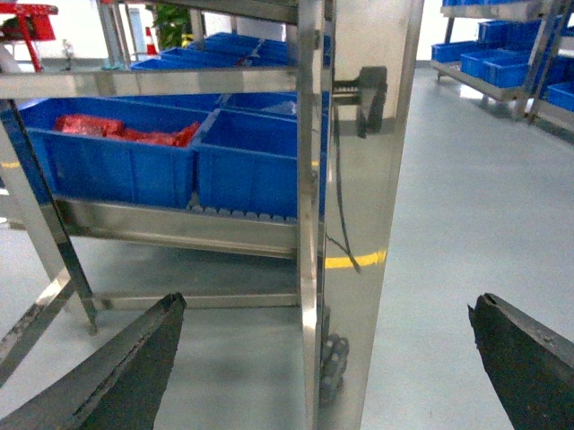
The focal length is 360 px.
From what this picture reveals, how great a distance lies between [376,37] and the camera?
0.518 feet

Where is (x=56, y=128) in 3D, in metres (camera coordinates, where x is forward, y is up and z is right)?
(1.030, 0.271, -0.683)

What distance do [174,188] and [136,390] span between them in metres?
0.877

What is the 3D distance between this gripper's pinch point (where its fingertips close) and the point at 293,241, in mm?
834

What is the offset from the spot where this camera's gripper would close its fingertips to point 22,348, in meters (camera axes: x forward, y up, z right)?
(0.592, -0.223, -0.533)

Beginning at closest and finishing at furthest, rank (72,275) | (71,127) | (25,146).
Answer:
(25,146), (72,275), (71,127)

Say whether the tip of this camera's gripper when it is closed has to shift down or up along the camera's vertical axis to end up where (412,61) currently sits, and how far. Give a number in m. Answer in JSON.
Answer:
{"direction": "up", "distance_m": 0.099}

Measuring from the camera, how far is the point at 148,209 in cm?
87.8

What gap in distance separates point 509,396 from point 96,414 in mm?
91

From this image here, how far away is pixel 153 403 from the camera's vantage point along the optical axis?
8.7cm

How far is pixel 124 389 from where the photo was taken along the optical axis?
0.075 m

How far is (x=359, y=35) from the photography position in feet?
0.514

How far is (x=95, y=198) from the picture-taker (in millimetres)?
910

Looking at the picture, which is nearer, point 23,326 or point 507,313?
point 507,313

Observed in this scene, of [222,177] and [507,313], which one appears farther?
[222,177]

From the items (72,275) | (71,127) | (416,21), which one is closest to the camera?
(416,21)

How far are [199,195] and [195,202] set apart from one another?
0.133ft

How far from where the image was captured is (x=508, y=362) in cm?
8.4

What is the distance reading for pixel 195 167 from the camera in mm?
913

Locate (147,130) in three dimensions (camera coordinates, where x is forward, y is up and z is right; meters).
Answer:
(1.144, 0.294, -0.464)

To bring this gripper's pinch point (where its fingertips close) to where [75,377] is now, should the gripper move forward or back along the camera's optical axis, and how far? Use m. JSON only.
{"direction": "back", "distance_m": 0.031}

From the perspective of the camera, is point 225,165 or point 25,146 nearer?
point 25,146

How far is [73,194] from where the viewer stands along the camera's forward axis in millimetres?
907

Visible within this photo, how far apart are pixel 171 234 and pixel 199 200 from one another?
0.112m

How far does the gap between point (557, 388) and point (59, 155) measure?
100.5cm

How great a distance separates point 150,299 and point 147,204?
26.8 centimetres

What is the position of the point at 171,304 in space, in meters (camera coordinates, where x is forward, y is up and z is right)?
(0.096, -0.022, -0.032)
